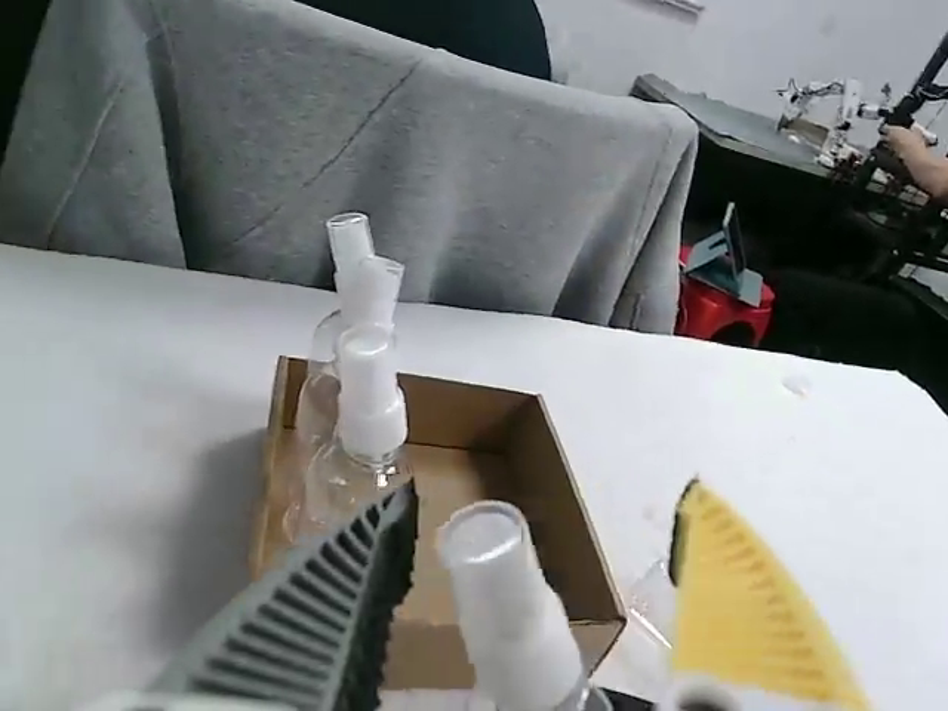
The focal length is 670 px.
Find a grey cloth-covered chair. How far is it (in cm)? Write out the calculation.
Location: (372, 163)
Endpoints: (18, 104), (686, 198)
Size in the image = sqrt((686 - 18)^2 + (198 - 104)^2) = 675 px
True size ≈ 47.5 cm
Distance = focal length * true size / size in the image = 670 * 47.5 / 675 = 47.1 cm
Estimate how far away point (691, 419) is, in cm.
47.7
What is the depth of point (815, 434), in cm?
50.5
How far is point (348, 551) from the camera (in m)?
0.10
